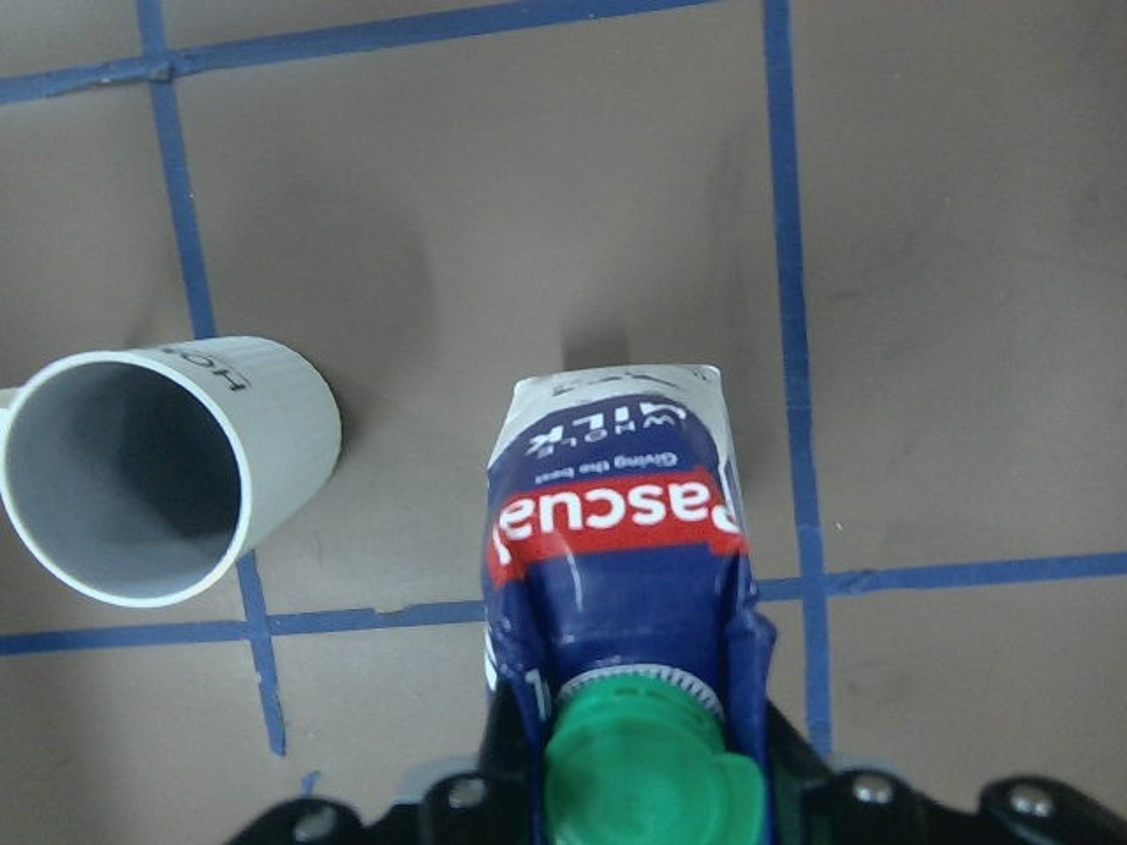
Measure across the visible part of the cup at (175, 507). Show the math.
Real span ~ 8.2 cm
Edges: (158, 348), (186, 600)
Apparent span = sqrt((186 - 158)**2 + (600 - 348)**2) = 254 px
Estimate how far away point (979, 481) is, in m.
0.331
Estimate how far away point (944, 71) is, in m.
0.304
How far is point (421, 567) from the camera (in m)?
0.358
